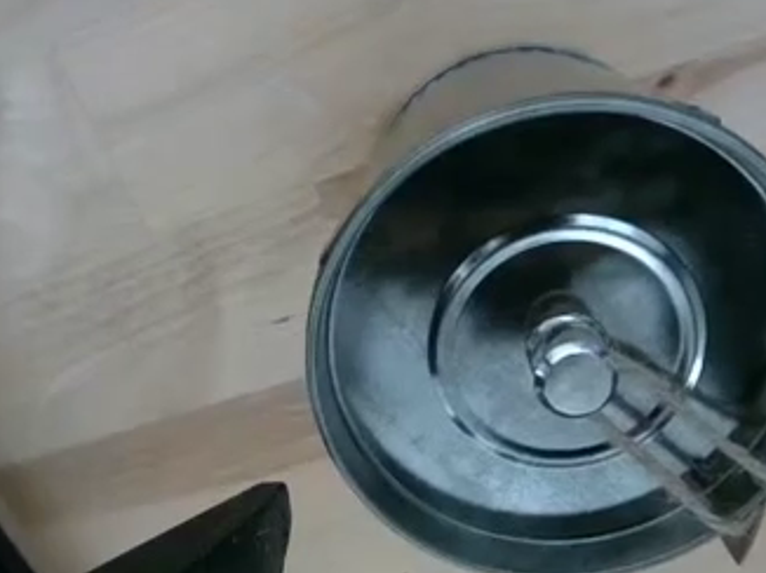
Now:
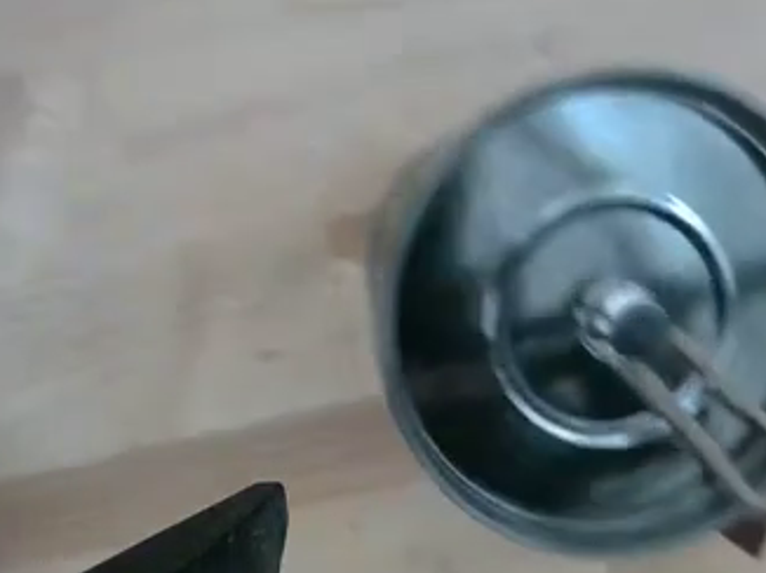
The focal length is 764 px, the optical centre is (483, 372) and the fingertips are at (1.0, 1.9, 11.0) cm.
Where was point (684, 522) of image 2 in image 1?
[658, 544]
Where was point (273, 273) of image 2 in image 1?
[273, 241]
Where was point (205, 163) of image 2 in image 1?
[183, 137]
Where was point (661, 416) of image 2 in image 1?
[620, 448]
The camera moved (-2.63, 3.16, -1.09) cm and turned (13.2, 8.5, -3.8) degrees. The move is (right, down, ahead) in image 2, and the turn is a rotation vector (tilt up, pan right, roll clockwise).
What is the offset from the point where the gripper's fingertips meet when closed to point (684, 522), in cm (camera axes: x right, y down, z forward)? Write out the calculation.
In image 1: (658, 544)
Lens distortion: small
With the camera's turn undone = (658, 544) rotated by (-13.2, -8.5, 3.8) degrees = (533, 745)
Shift in y = 745 − 522 = 223 px
Pixels from centre = 745 − 372 = 373 px
Depth = (focal length × move down − pixels from centre × move ahead) / shift = (764 × 3.16 − 373 × (-1.09)) / 223 = (2414.24 − (-406.57)) / 223 = 2820.81 / 223 = 12.6 cm
Right of the camera = (x − centre x) × depth / focal length = (684 − 483) × 12.6 / 764 = 3.3 cm
Down from the camera = (y − centre y) × depth / focal length = (522 − 372) × 12.6 / 764 = 2.5 cm
Offset = (right, down, depth) − fingertips = (3.3, 2.5, 12.6) − (1.0, 1.9, 11.0) = (2.3, 0.6, 1.6) cm
Is that point where the fingertips would close? maybe
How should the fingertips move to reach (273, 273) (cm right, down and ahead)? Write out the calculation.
In image 1: (273, 241)
Lens distortion: small
With the camera's turn undone = (273, 241) rotated by (-13.2, -8.5, 3.8) degrees = (153, 398)
Shift in y = 398 − 273 = 125 px
Pixels from centre = 398 − 372 = 26 px
Depth = (focal length × move down − pixels from centre × move ahead) / shift = (764 × 3.16 − 26 × (-1.09)) / 125 = (2414.24 − (-28.34)) / 125 = 2442.58 / 125 = 19.5 cm
Right of the camera = (x − centre x) × depth / focal length = (273 − 483) × 19.5 / 764 = -5.4 cm
Down from the camera = (y − centre y) × depth / focal length = (273 − 372) × 19.5 / 764 = -2.5 cm
Offset = (right, down, depth) − fingertips = (-5.4, -2.5, 19.5) − (1.0, 1.9, 11.0) = (-6.4, -4.4, 8.5) cm
Is that point where the fingertips would close? no
